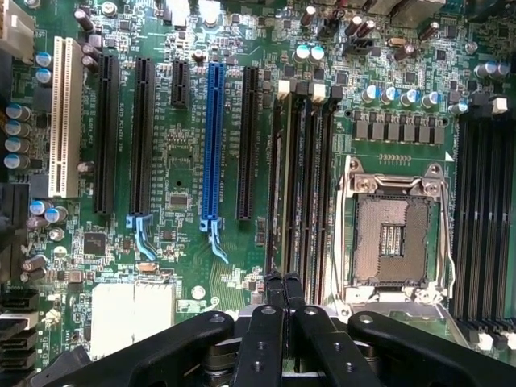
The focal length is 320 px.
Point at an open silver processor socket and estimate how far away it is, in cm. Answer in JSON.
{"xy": [393, 234], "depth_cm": 20.4}
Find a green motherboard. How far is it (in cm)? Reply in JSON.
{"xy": [181, 145], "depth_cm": 19.0}
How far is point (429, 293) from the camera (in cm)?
20.5
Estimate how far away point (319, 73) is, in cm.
19.8
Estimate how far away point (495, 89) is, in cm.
21.1
